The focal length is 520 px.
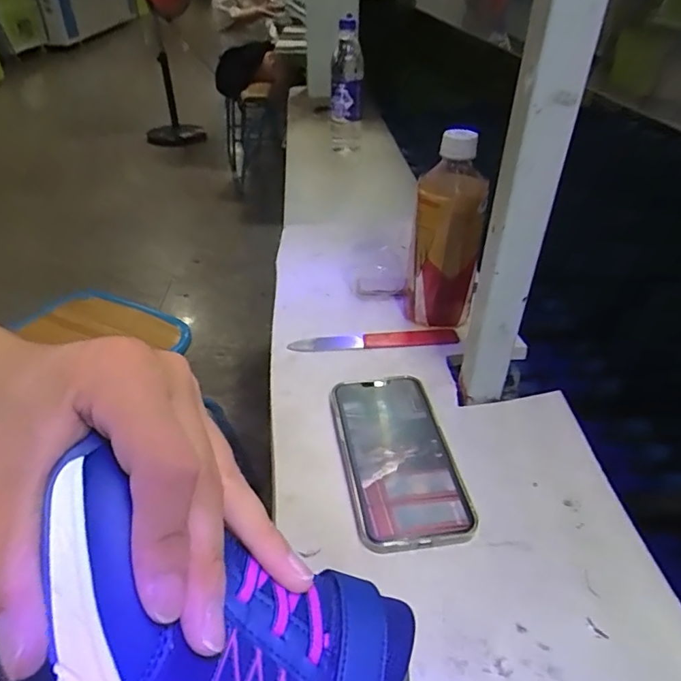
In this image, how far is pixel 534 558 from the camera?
33.5 centimetres

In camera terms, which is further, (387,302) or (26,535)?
(387,302)

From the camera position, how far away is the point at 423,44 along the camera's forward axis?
105.1cm

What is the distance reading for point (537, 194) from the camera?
1.149ft

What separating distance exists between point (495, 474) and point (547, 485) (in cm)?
3.8

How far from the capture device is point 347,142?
1088mm

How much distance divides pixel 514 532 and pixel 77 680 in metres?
0.289

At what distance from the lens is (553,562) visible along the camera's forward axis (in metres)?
0.333

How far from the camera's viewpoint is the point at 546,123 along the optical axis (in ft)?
1.053

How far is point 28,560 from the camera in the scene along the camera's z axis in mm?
151

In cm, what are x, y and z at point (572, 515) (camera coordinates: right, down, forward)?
(16.5, 12.5, 36.2)

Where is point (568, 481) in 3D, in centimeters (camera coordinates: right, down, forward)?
(17.0, 10.5, 38.2)

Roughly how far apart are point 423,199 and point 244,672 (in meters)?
0.407

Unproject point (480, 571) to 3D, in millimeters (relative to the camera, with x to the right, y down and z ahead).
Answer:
(91, 150, 326)

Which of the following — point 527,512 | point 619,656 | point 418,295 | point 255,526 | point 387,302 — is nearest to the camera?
point 255,526

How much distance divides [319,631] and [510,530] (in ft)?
0.690

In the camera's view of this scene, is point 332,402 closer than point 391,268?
Yes

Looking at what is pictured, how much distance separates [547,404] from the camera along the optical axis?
43.8 centimetres

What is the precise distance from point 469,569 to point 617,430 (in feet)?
0.936

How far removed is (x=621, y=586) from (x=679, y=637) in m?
0.039

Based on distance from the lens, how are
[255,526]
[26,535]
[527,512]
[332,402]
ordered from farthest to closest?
1. [332,402]
2. [527,512]
3. [255,526]
4. [26,535]

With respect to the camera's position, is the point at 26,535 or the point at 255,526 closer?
the point at 26,535

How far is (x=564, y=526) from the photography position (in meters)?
0.355
